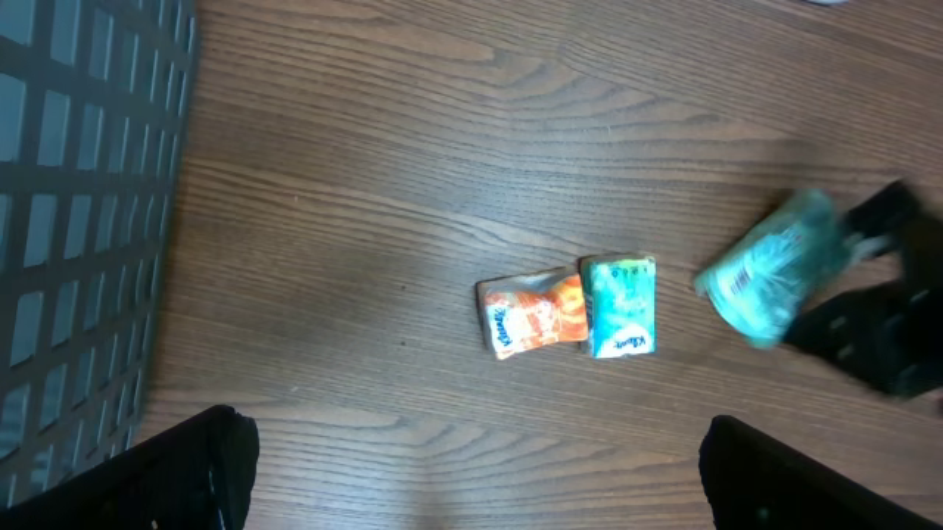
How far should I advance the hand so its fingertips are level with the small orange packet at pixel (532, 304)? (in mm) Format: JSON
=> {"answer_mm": 225}
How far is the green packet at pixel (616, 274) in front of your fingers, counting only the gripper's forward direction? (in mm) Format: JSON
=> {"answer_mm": 241}
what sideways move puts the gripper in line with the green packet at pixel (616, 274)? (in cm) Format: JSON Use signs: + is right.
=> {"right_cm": 10.4}
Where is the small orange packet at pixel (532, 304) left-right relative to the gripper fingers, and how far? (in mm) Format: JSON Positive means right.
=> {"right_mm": 42}
